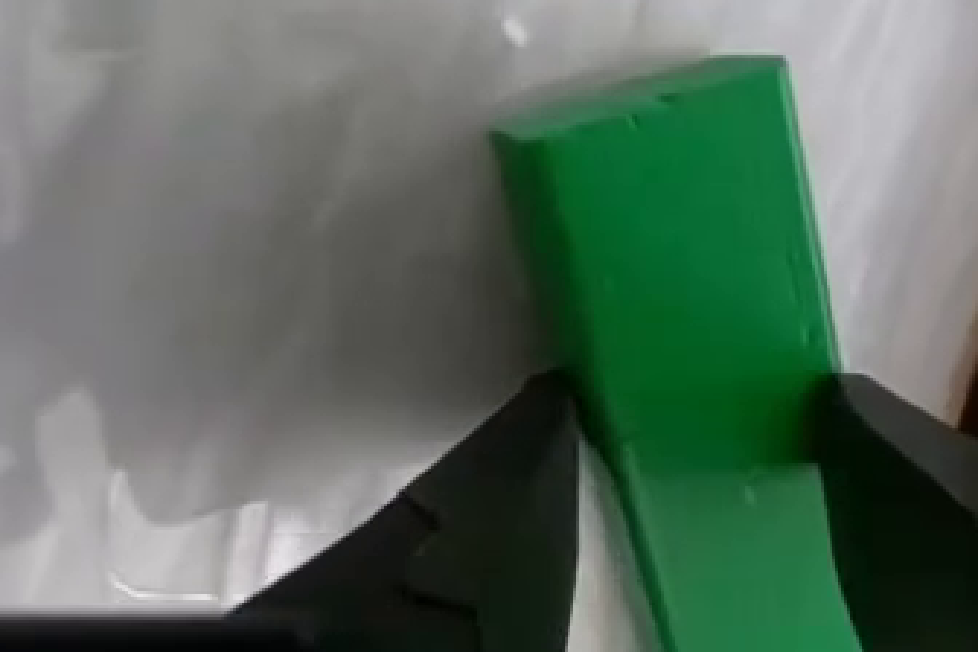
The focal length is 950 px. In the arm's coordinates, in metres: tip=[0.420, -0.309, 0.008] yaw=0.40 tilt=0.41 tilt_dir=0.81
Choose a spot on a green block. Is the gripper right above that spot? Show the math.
Green block: pixel (665, 251)
Going straight down, the gripper lands at: (680, 427)
Gap right in the image ≈ -0.008 m
Gap up in the image ≈ 0.023 m
Image right, in the arm's axes = (cos(yaw), sin(yaw)) = (cos(0.40), sin(0.40)) = (0.921, 0.389)
Image up, in the arm's axes = (-sin(yaw), cos(yaw)) = (-0.389, 0.921)
Move = gap right · image right + gap up · image up = -0.008 · (0.921, 0.389) + 0.023 · (-0.389, 0.921) = (-0.016, 0.018) m
New position = tip + move = (0.420, -0.309) + (-0.016, 0.018) = (0.404, -0.291) m
Length of the move = √((-0.016)² + 0.018²) = 0.024 m
Lined up (within 0.02 m)? 0.024 ≥ 0.02, so no
